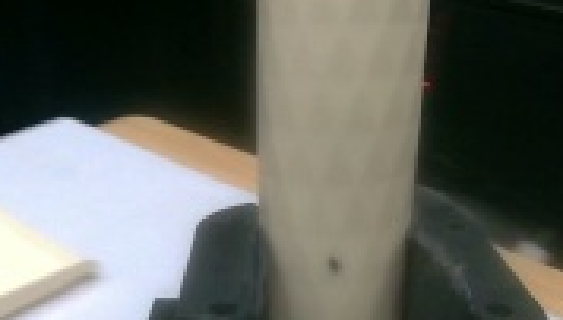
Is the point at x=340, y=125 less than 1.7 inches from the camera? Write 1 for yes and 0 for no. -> 0
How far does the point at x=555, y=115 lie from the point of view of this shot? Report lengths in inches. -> 69.9
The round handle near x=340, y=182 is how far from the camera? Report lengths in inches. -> 3.4
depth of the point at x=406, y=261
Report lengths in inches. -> 3.7
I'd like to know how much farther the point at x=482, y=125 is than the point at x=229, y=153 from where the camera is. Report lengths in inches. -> 49.6
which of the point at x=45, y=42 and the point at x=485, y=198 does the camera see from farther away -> point at x=485, y=198
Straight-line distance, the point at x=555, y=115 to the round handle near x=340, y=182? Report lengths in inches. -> 72.0
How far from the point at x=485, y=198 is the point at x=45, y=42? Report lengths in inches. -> 48.9
